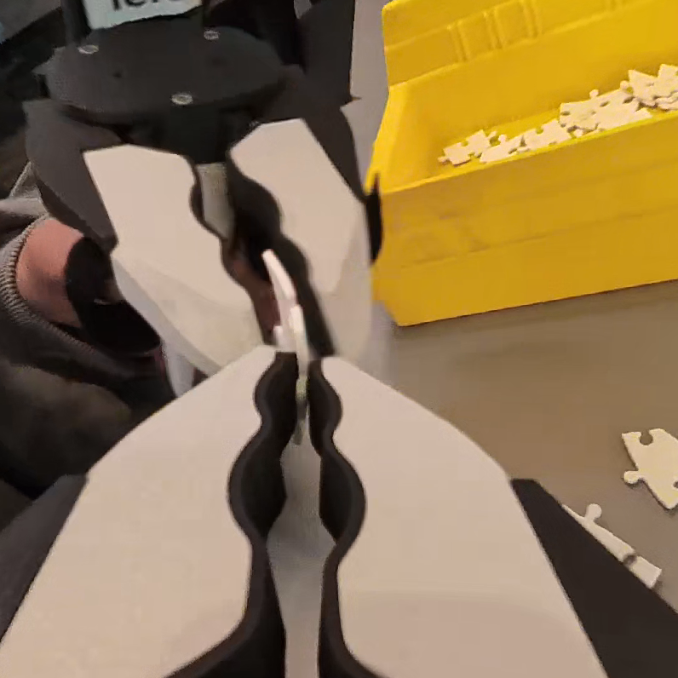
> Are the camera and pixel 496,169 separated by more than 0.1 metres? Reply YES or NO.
YES
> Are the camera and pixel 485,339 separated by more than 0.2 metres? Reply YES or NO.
YES
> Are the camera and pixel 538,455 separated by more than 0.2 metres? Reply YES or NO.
YES
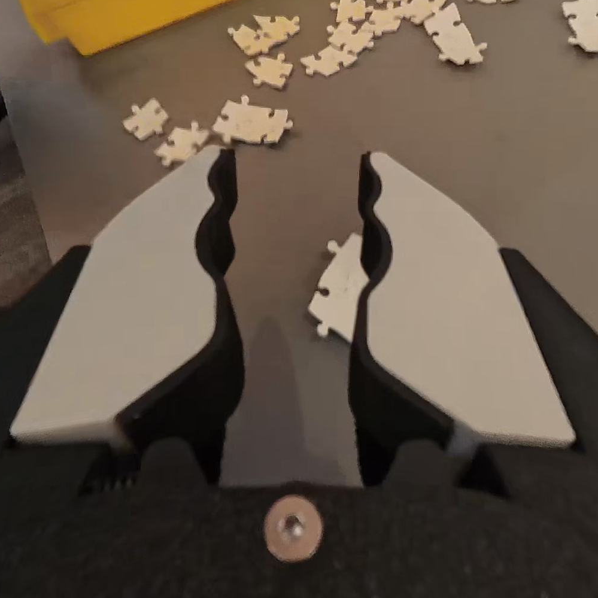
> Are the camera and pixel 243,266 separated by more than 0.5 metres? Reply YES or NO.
NO
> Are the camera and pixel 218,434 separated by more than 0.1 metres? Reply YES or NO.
YES
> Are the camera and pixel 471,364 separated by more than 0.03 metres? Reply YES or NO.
YES
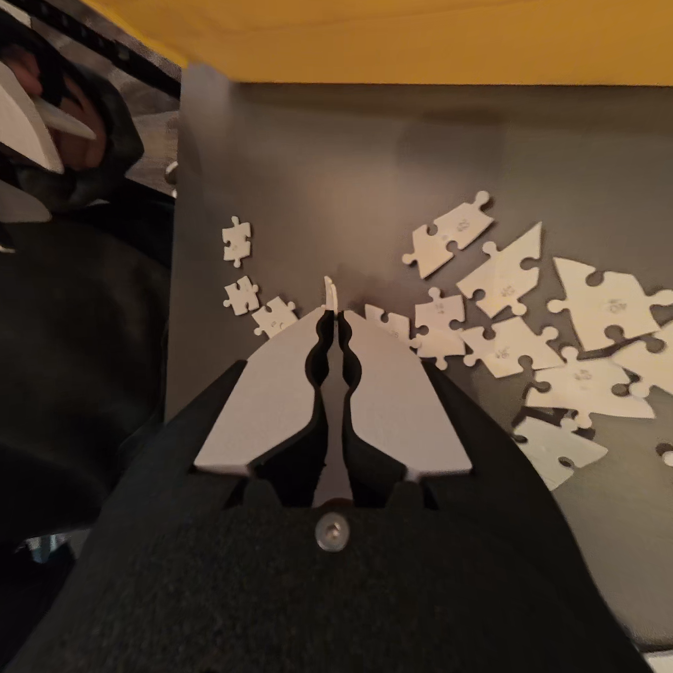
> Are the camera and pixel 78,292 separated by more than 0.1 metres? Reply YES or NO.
YES
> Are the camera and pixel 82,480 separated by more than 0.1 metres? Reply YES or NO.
YES
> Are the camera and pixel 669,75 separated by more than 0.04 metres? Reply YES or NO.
YES
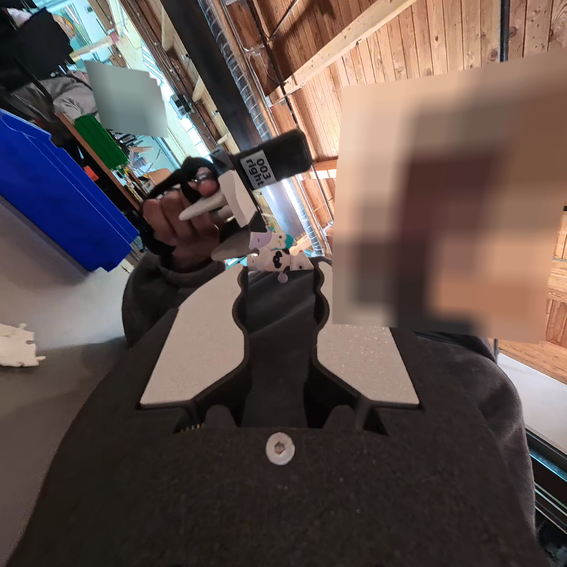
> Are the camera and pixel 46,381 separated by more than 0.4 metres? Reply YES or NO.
NO
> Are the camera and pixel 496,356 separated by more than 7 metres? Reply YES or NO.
NO
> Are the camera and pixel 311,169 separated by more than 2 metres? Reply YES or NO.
YES
